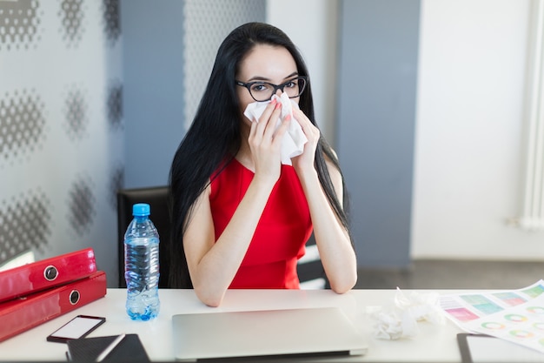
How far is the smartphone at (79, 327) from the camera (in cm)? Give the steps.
Edge pixels: (47, 340), (105, 318)
Real size across the view ≈ 12.5 cm
Size in the image = sqrt((105 - 47)^2 + (340 - 318)^2) = 62 px
Focal length ≈ 590 px
Distance = focal length * real size / size in the image = 590 * 12.5 / 62 = 119.0 cm
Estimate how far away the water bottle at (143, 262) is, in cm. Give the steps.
Edge pixels: (142, 203), (141, 321)
Real size across the view ≈ 25.4 cm
Size in the image = sqrt((142 - 141)^2 + (321 - 203)^2) = 118 px
Distance = focal length * real size / size in the image = 590 * 25.4 / 118 = 127.0 cm
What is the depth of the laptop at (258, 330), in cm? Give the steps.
Edge pixels: (173, 337), (357, 330)
Real size across the view ≈ 34.7 cm
Size in the image = sqrt((357 - 173)^2 + (337 - 330)^2) = 184 px
Distance = focal length * real size / size in the image = 590 * 34.7 / 184 = 111.3 cm
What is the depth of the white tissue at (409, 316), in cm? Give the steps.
Edge pixels: (366, 315), (443, 315)
Real size across the view ≈ 15.8 cm
Size in the image = 443 - 366 = 77 px
Distance = focal length * real size / size in the image = 590 * 15.8 / 77 = 121.1 cm
